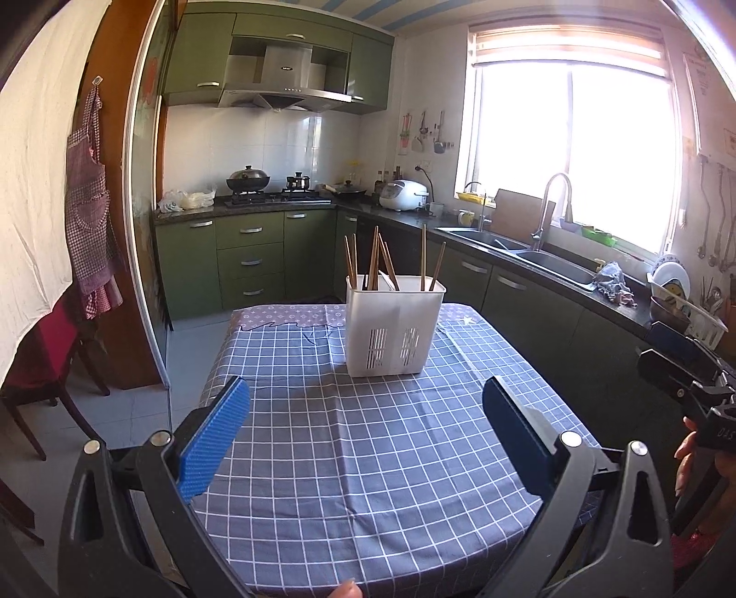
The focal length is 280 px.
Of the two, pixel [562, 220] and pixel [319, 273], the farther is pixel [319, 273].
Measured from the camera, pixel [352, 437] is thirty-four centimetres away.
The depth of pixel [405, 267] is one hundred forty-seven centimetres.
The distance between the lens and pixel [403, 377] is forty-six centimetres.
